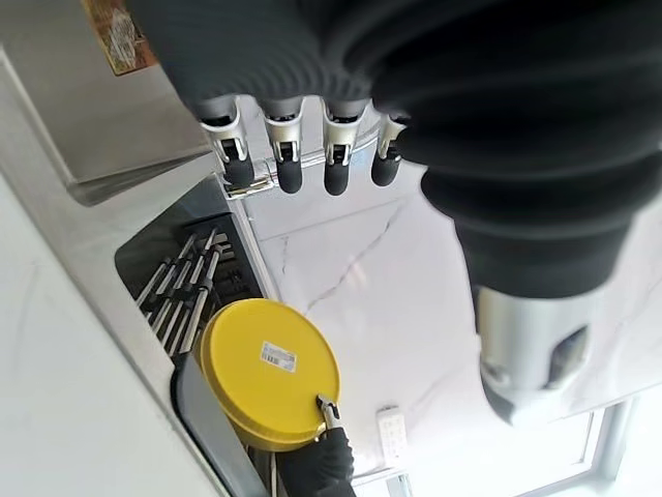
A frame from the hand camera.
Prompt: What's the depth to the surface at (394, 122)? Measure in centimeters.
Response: 12.1

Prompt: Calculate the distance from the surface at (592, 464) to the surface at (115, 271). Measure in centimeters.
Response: 172.1

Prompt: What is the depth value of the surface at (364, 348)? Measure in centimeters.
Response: 79.9

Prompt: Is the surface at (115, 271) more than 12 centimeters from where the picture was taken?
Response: yes

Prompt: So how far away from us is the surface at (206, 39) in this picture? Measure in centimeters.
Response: 6.3

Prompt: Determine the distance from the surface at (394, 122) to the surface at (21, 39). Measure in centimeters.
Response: 51.8

